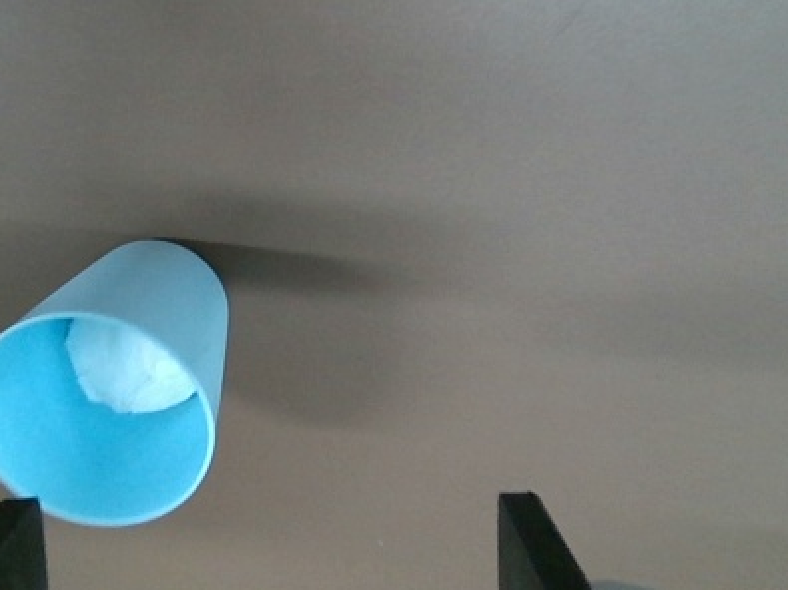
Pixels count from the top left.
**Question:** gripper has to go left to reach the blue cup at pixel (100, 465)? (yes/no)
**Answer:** Yes

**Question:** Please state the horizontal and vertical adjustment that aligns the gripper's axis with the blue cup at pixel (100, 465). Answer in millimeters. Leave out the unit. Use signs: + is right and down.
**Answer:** (-67, 38)

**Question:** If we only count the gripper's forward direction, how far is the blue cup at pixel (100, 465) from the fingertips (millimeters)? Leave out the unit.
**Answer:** 105

